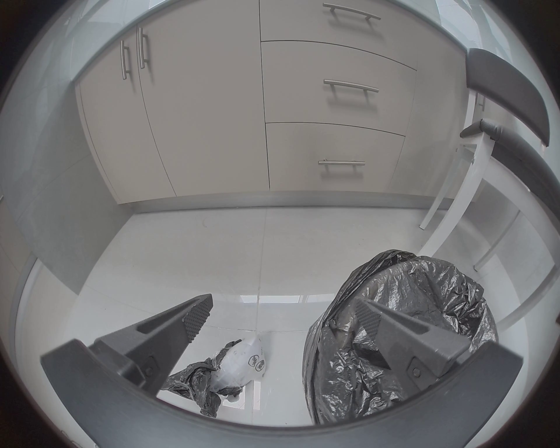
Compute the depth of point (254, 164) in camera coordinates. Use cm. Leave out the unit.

45.1

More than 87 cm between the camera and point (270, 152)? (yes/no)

no

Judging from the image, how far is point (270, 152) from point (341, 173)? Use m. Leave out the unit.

0.241

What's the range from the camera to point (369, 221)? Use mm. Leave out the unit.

558

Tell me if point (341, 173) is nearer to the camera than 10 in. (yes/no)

no

